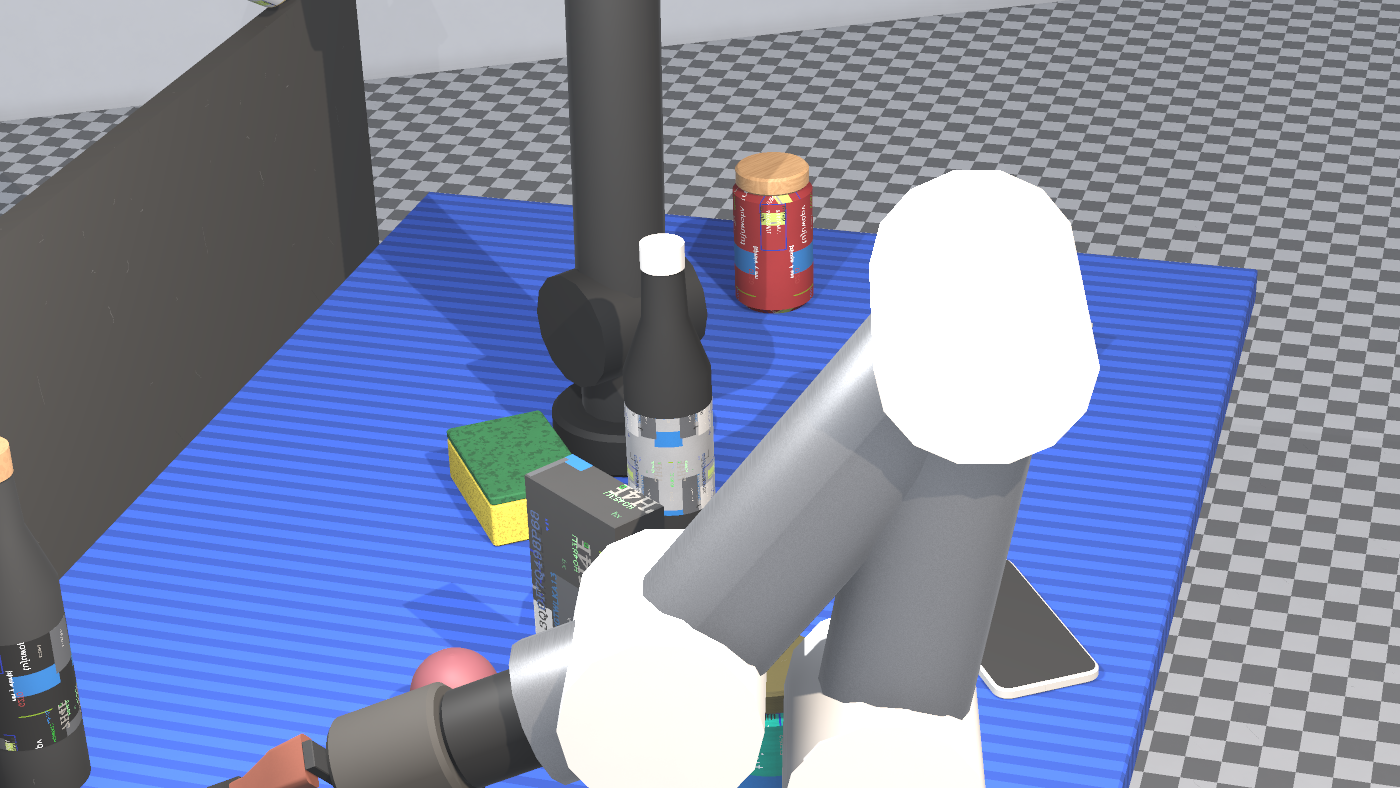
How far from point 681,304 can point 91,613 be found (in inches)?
17.84

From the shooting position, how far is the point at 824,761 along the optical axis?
1.308 meters

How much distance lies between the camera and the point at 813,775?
4.307ft

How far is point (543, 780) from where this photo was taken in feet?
5.279

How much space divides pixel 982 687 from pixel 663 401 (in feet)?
0.936

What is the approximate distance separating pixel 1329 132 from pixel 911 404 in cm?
386.0

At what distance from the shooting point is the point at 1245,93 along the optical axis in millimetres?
5074

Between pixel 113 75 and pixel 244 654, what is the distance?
360.8cm

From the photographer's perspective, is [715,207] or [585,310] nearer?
[585,310]

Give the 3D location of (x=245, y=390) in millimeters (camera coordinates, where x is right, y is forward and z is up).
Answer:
(-357, 2077, 3)

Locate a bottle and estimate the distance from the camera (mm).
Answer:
(668,391), 1761 mm

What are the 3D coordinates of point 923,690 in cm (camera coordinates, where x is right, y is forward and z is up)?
(11.1, 130.7, -14.7)

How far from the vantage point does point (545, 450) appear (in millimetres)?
1893

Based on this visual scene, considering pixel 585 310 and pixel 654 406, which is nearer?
pixel 654 406

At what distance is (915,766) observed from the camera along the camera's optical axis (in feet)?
4.290

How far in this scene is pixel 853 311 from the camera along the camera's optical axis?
7.110 ft

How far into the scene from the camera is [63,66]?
512.9 centimetres
